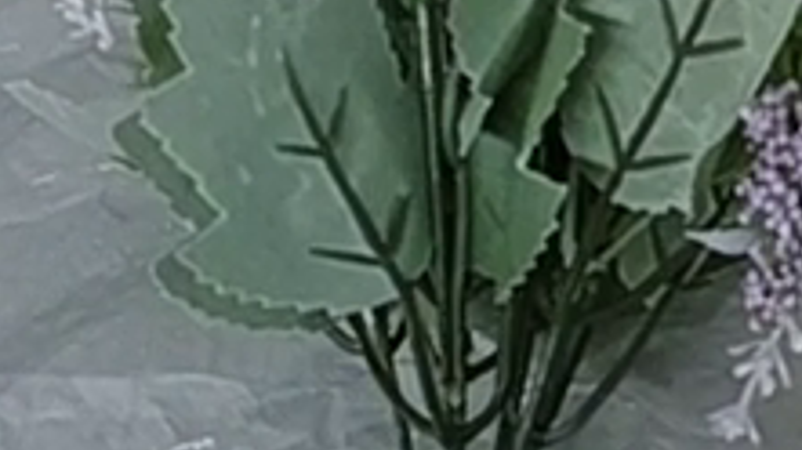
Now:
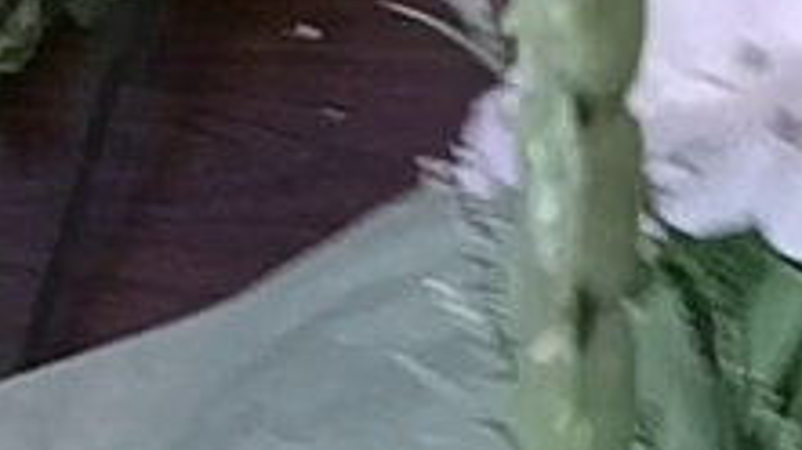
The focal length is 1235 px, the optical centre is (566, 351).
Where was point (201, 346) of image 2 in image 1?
out of view
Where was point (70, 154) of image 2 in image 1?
out of view
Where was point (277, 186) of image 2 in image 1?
out of view
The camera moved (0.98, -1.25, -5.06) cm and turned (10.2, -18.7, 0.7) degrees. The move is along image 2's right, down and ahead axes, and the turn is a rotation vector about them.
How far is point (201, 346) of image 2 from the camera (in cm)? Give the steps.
In image 1: out of view, so can't triangulate
Estimated depth ≈ 39.8 cm
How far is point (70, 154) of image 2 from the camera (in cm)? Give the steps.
In image 1: out of view, so can't triangulate
Estimated depth ≈ 50.4 cm
